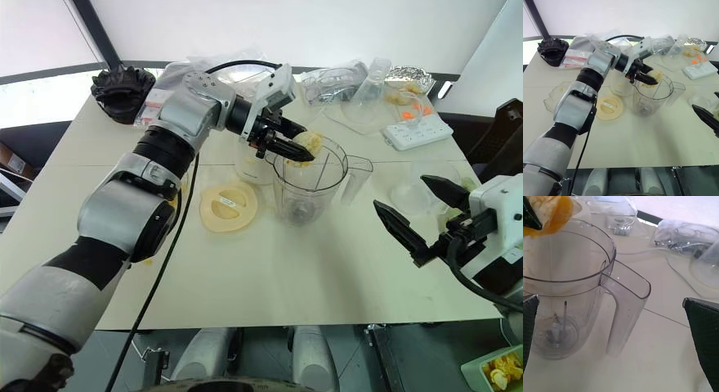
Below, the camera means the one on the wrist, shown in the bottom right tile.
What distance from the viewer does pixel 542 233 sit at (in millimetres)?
195

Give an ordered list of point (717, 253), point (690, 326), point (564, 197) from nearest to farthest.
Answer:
point (690, 326)
point (564, 197)
point (717, 253)

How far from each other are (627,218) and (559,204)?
0.472 meters

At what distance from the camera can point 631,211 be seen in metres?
0.637

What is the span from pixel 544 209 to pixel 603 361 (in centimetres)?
22.8

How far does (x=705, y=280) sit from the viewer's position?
528 mm

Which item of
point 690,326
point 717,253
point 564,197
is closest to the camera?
point 690,326

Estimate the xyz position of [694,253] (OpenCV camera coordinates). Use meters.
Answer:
(0.187, -0.105, 0.578)

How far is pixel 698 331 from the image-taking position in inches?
3.67

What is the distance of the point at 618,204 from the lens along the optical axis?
66.0 centimetres

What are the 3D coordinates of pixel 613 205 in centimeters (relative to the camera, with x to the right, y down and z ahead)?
(-2.5, -27.2, 65.5)

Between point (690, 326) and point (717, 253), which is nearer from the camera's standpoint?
point (690, 326)

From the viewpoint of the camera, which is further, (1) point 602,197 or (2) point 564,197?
(1) point 602,197

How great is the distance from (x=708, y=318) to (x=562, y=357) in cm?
26.5

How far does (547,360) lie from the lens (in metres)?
0.298

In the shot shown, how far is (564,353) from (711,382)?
0.846ft

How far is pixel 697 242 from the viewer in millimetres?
588

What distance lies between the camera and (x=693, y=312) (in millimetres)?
98

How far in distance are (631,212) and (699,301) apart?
23.23 inches

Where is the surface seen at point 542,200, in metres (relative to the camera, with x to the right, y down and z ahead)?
(-0.068, -0.082, 0.178)

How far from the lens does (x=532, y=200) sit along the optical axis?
7.02 inches

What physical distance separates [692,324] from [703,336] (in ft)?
0.035
